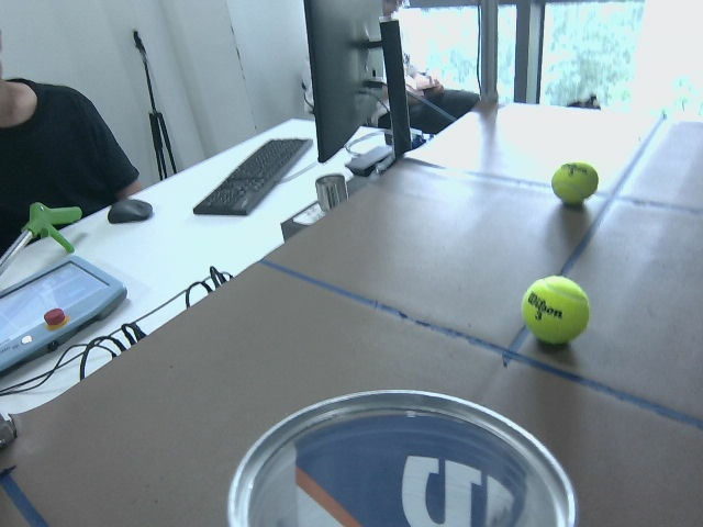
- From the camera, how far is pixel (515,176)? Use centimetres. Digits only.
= 91.3
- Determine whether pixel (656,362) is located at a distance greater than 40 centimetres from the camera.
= Yes
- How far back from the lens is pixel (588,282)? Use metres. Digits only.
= 0.636
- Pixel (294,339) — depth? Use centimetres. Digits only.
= 60.9
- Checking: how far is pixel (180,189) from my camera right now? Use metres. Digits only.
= 1.329
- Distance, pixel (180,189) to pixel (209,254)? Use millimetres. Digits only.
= 396
